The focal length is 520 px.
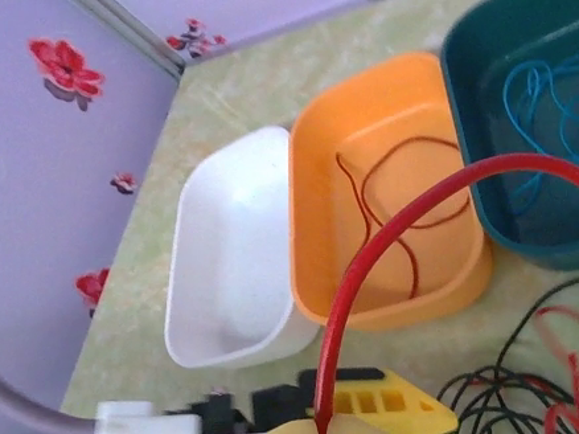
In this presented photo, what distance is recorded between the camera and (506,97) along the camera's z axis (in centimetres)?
44.7

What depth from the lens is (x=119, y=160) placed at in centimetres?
86.1

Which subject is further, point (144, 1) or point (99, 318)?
point (144, 1)

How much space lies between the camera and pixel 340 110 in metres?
0.524

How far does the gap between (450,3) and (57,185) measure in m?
0.594

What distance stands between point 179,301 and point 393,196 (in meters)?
0.242

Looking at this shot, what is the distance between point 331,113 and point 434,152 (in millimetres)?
112

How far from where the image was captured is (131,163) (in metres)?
0.875

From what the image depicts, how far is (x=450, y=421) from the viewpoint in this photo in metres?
0.213

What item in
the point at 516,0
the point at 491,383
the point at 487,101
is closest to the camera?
the point at 491,383

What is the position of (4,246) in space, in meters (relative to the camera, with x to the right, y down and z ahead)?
(-0.392, 0.042, 0.722)

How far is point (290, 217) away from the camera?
465 mm

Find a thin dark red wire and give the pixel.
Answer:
[366,189]

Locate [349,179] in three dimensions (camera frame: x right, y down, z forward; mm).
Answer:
(62, -38, 526)

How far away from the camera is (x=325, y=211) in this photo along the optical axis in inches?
19.93

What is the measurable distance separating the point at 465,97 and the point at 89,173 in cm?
60.1

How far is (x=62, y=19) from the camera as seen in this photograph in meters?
0.797

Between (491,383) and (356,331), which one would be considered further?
(356,331)

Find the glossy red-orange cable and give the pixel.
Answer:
(508, 167)
